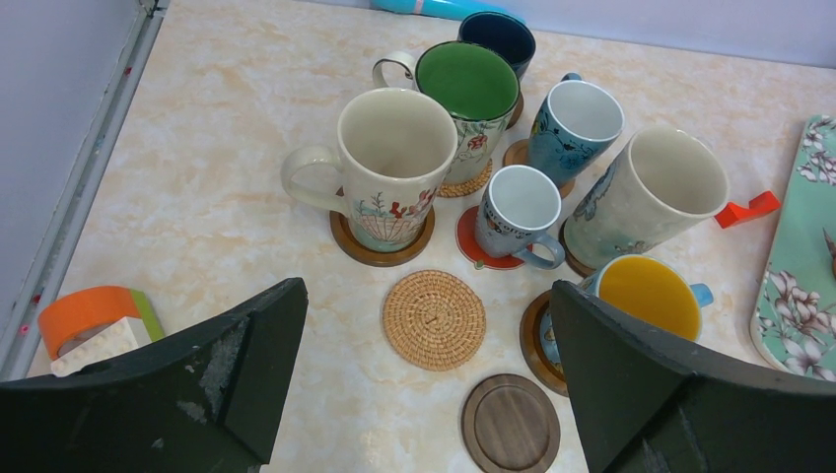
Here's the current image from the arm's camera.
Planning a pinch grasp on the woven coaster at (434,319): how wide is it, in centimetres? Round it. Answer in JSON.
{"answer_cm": 10}

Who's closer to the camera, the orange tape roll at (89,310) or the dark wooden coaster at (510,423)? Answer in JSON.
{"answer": "orange tape roll"}

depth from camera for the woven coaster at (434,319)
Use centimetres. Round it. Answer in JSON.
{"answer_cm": 41}

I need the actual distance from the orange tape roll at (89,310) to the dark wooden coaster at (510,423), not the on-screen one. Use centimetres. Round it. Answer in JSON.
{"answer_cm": 35}

